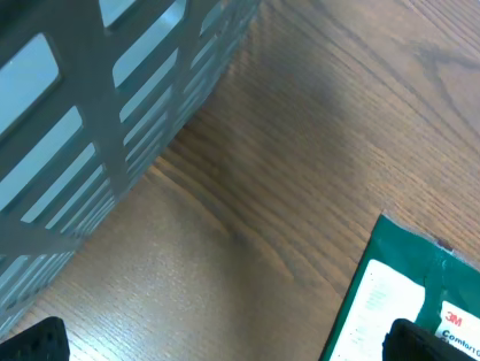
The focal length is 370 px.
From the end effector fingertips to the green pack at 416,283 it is 0.264 m.
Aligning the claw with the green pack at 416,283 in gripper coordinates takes 0.159 m right and 0.117 m down.
